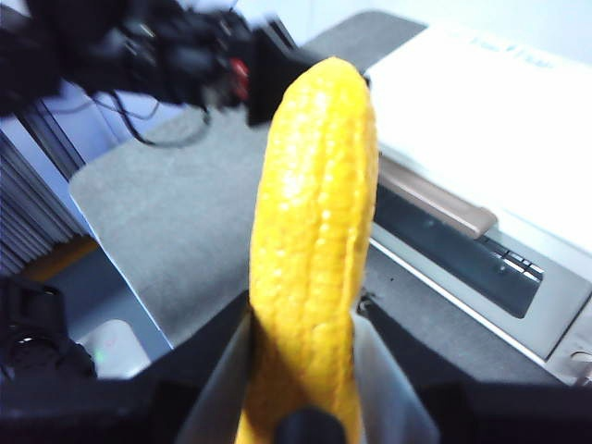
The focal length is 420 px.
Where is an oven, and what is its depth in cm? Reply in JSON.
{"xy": [482, 130], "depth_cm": 37.1}
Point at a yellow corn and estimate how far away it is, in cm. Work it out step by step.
Position in the image: (314, 223)
Edge pixels: (251, 248), (365, 255)
Span in pixels = sqrt((365 - 251)^2 + (255 - 248)^2) = 114 px
Real span: about 3.2 cm
Depth = focal length * real span / span in pixels = 420 * 3.2 / 114 = 11.8 cm
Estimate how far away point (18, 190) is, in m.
1.35
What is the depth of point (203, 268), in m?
0.57
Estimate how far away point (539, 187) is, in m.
0.32
